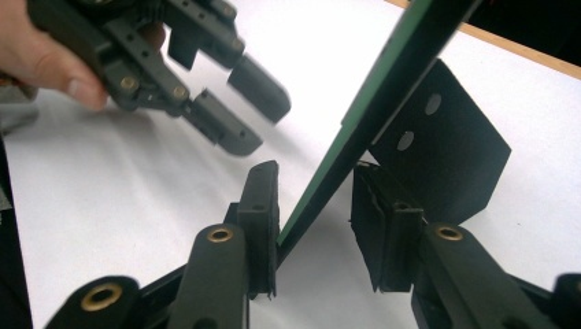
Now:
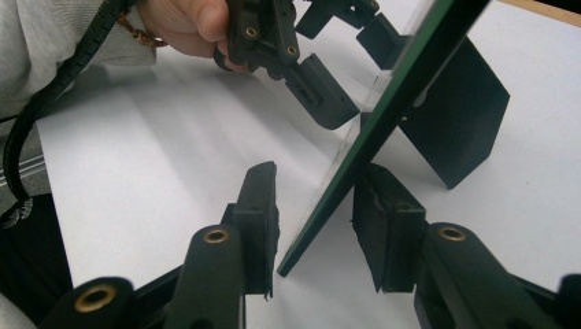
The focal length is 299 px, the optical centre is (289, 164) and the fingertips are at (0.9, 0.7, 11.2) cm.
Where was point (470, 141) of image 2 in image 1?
[465, 190]
